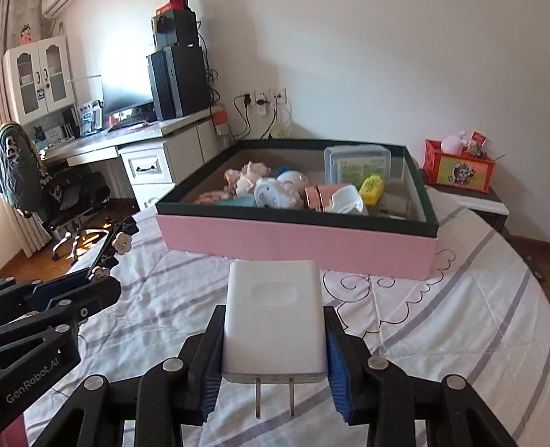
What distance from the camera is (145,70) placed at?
1.29 m

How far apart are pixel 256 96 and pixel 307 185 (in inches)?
49.19

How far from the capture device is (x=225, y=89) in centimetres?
139.9

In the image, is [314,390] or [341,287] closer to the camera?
[314,390]

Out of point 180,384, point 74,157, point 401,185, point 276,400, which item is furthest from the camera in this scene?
point 74,157

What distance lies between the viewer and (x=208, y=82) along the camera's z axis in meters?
1.39

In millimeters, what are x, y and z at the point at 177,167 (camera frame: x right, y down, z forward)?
(-440, -258, 1165)

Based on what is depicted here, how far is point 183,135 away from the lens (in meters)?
1.17

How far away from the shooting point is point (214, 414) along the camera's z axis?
0.450 feet

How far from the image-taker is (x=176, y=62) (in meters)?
1.07

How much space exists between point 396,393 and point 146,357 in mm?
186

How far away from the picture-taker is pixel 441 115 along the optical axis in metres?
1.11

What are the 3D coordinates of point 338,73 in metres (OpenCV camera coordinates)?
(0.313, -0.753, 1.189)

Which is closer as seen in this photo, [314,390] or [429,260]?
[314,390]

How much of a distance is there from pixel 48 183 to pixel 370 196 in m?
1.79

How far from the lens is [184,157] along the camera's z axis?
1.21 meters

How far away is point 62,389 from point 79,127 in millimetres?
2473
